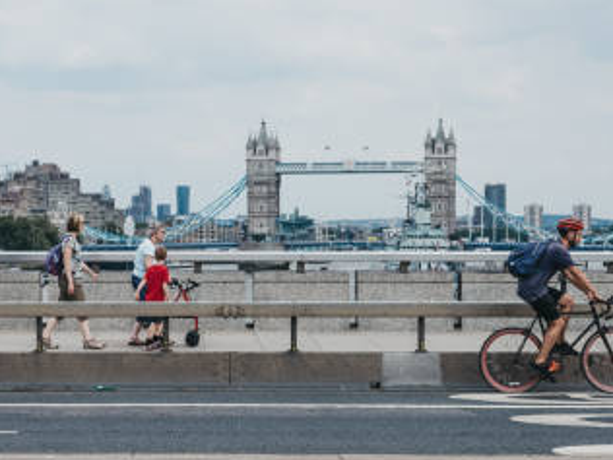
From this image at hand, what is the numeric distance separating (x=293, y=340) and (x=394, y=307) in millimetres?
1150

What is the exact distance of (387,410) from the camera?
12.2 meters

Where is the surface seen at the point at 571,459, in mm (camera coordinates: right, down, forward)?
(1624, 1404, 8284)

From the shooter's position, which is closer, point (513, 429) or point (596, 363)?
point (513, 429)

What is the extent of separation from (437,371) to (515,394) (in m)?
1.06

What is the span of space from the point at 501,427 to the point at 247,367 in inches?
164

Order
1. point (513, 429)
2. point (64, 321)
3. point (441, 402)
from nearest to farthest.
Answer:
point (513, 429)
point (441, 402)
point (64, 321)

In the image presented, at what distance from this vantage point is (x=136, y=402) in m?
12.7

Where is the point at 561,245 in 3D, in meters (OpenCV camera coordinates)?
(2.53, 0.15, 13.39)

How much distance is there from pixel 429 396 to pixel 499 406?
3.57 ft

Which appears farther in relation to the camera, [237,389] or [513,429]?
[237,389]

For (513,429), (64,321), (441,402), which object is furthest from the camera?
(64,321)

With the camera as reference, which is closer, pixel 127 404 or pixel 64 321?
pixel 127 404

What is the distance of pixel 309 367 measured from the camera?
1448cm

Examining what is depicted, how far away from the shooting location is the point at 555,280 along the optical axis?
21668mm

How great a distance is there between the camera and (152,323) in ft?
54.8

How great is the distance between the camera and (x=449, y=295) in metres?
21.0

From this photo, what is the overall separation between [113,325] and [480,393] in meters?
7.08

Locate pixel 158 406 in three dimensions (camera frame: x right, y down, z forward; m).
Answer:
(-1.36, 1.62, 12.34)

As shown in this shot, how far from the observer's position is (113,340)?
17.7 m

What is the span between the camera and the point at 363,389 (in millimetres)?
14340

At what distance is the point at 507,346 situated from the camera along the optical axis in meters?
13.8

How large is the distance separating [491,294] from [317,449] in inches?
459
